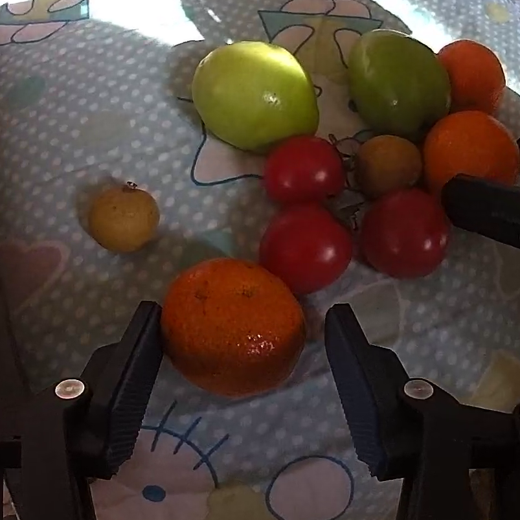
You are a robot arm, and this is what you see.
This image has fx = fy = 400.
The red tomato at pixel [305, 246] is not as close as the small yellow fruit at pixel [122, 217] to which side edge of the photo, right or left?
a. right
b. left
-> b
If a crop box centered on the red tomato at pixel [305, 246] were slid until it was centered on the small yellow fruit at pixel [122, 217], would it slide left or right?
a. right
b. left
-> b
